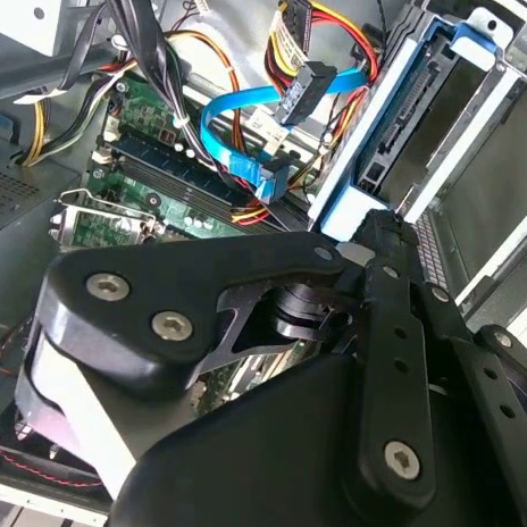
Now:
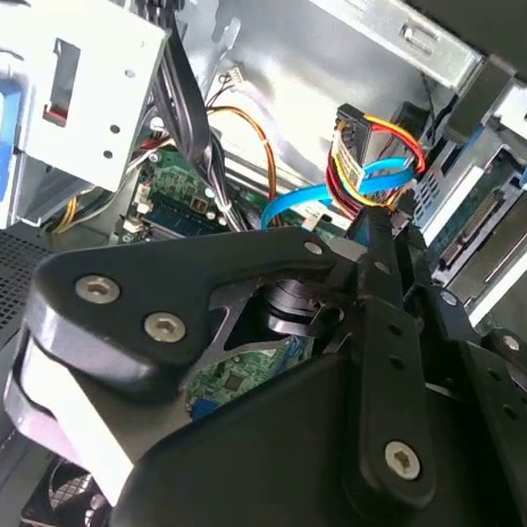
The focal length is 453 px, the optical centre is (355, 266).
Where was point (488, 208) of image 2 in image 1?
[423, 82]
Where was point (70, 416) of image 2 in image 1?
on the gripper
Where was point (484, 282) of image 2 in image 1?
[424, 167]
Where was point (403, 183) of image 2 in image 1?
[355, 87]
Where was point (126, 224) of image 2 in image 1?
[94, 154]
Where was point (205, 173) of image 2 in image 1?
[161, 83]
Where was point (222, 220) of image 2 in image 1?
[189, 152]
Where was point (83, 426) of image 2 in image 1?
on the gripper
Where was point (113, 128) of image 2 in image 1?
out of view
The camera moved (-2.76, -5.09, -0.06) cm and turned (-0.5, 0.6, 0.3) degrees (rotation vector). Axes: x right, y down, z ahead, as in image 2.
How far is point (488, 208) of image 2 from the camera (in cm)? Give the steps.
Same point in image 1: (423, 82)
Lens distortion: small
Corrected for the turn = (423, 82) rotated by (0.5, -0.6, -0.3) degrees = (417, 77)
Shift in y = 77 - 208 = -131 px
Pixels from centre = 77 - 266 = -189 px
Depth = (focal length · move down - pixels from centre · move ahead) / shift = (453 · (-5.09) - (-189) · (-0.06)) / (-131) = (-2305.77 - 11.34) / (-131) = -2317.11 / (-131) = 17.7 cm
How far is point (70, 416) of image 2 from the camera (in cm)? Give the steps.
Same point in image 1: it moves with the camera, so can't triangulate
Depth by eye ≈ 6.5 cm
